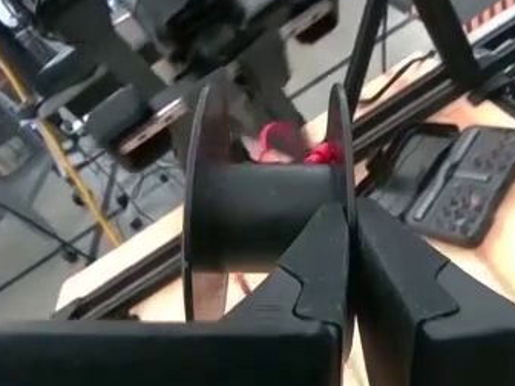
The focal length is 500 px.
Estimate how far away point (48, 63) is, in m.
0.987
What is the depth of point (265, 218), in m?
0.111
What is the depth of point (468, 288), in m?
0.065
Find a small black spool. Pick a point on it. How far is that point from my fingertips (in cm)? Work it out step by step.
Where the fingertips would meet: pixel (353, 222), depth ~ 11.0 cm
Small black spool: pixel (253, 201), depth ~ 11.2 cm
Ahead = object depth - fingertip depth = 11.2 - 11.0 = 0.2 cm
Right of the fingertips ~ -2.2 cm
Down from the fingertips ~ -0.4 cm
Total distance = sqrt(ahead**2 + right**2 + down**2) = sqrt(0.2**2 + (-2.2)**2 + (-0.4)**2) = 2.2 cm
